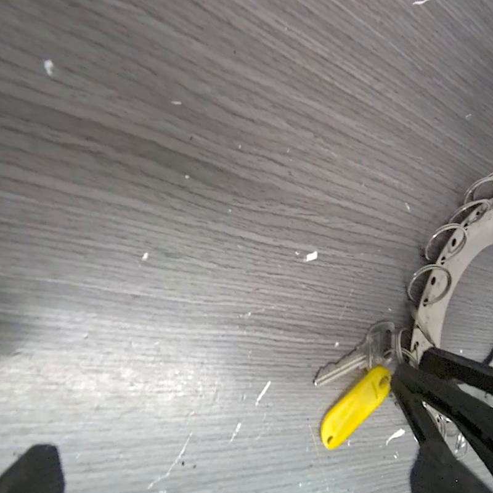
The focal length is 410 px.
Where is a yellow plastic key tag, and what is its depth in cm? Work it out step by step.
Position in the image: (366, 395)
Endpoints: (322, 440), (390, 371)
Span in pixels = sqrt((390 - 322)^2 + (440 - 371)^2) = 97 px
True span: about 4.9 cm
Depth = focal length * true span / span in pixels = 410 * 4.9 / 97 = 20.7 cm
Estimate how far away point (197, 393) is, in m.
0.157
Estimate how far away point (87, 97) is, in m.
0.115
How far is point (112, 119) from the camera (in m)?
0.119
